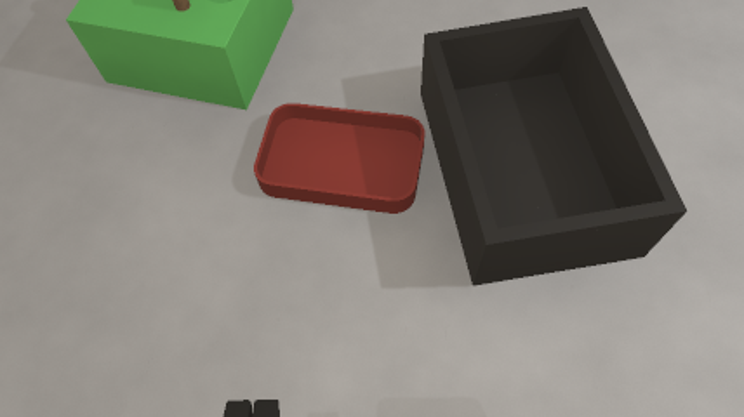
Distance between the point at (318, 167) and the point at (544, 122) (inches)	5.5
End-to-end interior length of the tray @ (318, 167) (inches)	3.7
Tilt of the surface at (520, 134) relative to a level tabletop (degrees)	0
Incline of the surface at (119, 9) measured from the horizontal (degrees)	0
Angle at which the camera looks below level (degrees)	60
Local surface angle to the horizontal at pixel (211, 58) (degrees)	90
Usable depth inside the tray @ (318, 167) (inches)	0.5
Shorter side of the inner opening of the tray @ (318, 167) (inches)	2.2
